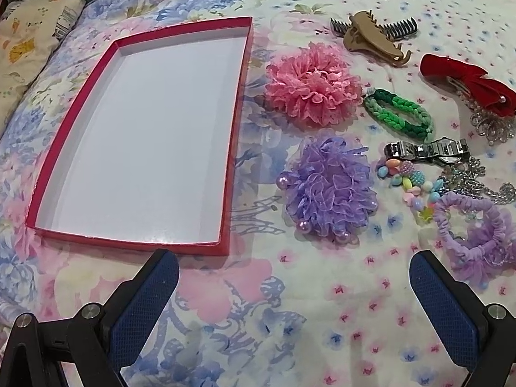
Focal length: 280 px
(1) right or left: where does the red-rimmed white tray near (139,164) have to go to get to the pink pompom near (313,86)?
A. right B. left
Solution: A.
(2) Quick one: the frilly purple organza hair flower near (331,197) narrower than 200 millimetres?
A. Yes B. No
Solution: A.
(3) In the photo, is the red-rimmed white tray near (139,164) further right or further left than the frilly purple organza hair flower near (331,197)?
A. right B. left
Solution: B.
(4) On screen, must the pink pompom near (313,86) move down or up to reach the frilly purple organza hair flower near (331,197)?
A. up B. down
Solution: B.
